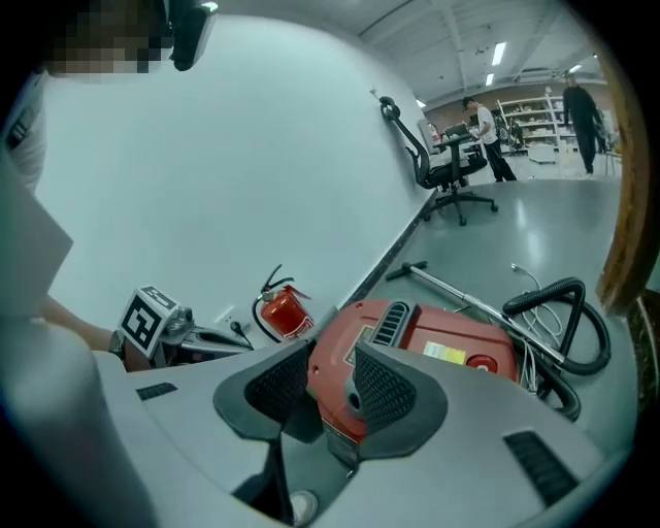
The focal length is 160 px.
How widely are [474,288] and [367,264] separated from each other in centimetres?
57.1

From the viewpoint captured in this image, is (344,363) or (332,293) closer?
(344,363)

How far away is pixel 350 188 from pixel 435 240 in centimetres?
73.4

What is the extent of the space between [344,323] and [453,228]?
4.150ft

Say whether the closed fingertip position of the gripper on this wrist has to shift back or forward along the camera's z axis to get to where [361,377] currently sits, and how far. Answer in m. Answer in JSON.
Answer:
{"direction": "back", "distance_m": 0.019}

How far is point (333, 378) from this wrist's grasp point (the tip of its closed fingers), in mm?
103

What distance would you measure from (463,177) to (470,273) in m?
0.952

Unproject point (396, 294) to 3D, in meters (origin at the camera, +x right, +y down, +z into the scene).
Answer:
(0.332, 0.164, 0.787)

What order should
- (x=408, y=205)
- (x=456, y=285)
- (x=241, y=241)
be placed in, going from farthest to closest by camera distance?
(x=408, y=205)
(x=456, y=285)
(x=241, y=241)

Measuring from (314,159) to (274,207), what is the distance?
318mm

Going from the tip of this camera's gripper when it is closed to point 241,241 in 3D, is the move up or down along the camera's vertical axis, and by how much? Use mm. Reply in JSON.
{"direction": "up", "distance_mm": 128}

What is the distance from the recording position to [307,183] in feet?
2.100

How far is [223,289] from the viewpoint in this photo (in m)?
0.458

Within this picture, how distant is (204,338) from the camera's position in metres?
0.183

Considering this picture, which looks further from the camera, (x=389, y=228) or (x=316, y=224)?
(x=389, y=228)

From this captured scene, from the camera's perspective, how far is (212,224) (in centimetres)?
42.8

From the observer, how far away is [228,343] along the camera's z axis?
20.5cm

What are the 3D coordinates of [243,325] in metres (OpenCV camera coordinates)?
(-0.324, 0.224, 0.497)

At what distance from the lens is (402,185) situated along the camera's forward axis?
3.819ft

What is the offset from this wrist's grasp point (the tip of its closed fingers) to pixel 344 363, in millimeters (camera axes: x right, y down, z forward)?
(21, 72, 68)

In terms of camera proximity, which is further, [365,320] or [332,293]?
[332,293]

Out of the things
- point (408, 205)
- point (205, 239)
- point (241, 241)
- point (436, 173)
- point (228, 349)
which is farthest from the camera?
point (408, 205)

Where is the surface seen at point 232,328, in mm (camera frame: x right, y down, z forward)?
(-353, 227, 466)

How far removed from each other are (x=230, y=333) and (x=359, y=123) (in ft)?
4.447

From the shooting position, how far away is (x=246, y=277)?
20.01 inches

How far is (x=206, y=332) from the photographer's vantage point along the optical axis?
190 mm

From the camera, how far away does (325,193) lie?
70.2 centimetres
